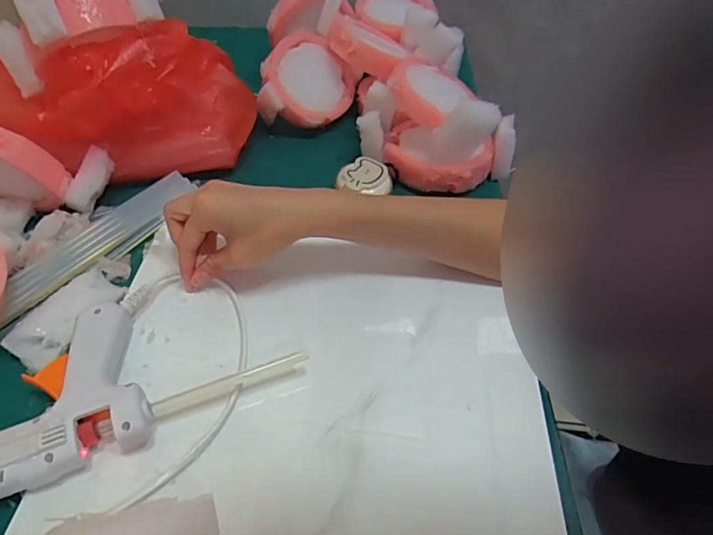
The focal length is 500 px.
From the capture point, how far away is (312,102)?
52.5 cm

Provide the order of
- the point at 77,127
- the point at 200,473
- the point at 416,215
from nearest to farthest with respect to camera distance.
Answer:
1. the point at 200,473
2. the point at 416,215
3. the point at 77,127

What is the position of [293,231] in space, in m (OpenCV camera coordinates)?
(-0.044, -0.025, 0.338)

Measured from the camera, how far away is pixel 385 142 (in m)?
0.493

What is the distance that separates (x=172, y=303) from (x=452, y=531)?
240mm

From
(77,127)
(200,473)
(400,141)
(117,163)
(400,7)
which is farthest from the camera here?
(400,7)

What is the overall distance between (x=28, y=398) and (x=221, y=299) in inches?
5.74

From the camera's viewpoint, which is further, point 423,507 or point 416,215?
point 416,215

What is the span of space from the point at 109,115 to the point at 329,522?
1.153 feet

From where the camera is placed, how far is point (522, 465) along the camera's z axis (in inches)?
11.57

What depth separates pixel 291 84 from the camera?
512mm

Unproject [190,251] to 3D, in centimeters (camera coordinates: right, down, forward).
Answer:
(-12.1, -1.2, 35.0)

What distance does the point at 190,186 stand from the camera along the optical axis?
17.40 inches

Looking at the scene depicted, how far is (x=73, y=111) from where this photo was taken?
378mm

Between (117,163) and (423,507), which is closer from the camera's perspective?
(423,507)

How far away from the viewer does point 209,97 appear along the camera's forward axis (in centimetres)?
46.8

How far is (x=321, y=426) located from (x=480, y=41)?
998 mm

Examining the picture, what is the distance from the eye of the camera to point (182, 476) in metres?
0.273

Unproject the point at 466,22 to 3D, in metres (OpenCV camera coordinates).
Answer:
(0.221, -0.501, 1.067)

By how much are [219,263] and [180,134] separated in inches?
6.86

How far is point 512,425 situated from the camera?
1.026ft

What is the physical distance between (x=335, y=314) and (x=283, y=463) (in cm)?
11.8

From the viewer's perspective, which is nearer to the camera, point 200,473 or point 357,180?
point 200,473
